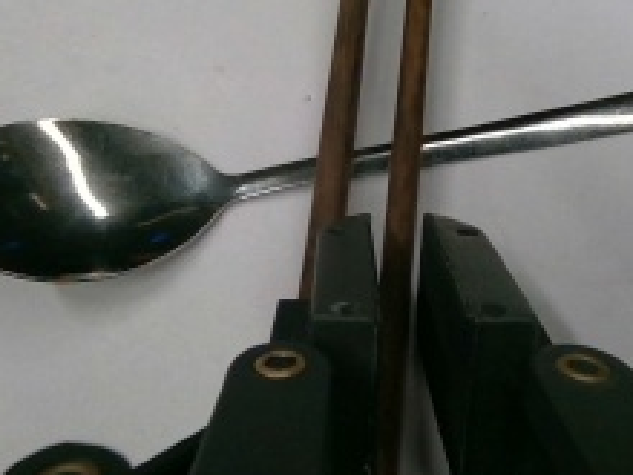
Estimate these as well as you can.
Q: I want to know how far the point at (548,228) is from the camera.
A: 11.7 cm
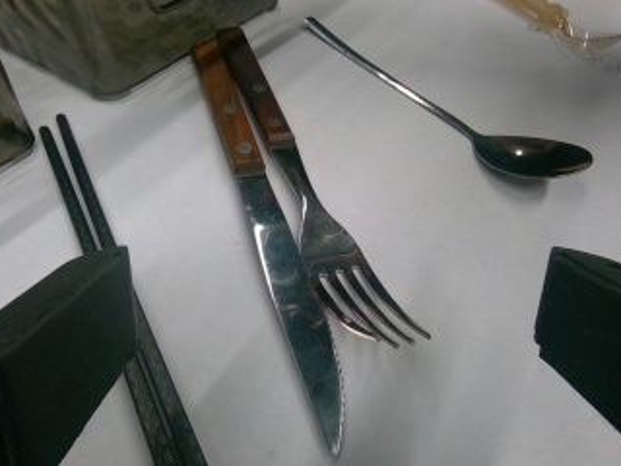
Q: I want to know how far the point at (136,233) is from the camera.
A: 15.4 cm
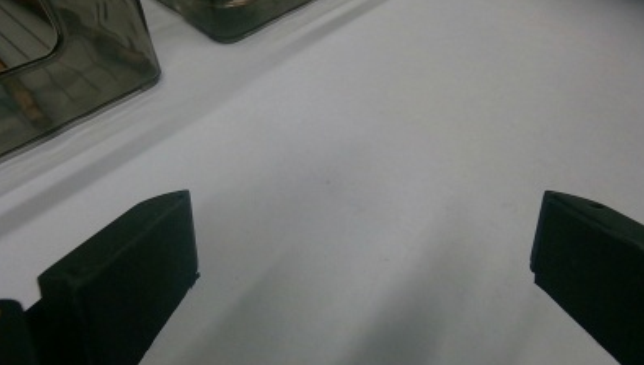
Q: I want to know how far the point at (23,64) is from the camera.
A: 12.5 cm
